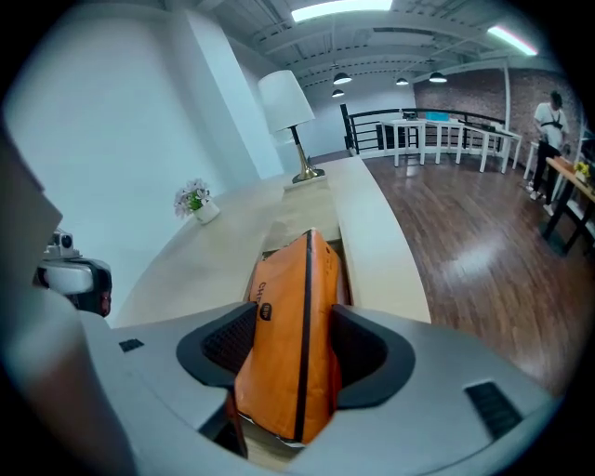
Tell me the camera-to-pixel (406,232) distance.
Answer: 104.6 centimetres, roughly.
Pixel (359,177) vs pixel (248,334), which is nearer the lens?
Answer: That would be pixel (248,334).
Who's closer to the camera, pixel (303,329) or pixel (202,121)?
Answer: Pixel (303,329) is closer to the camera.
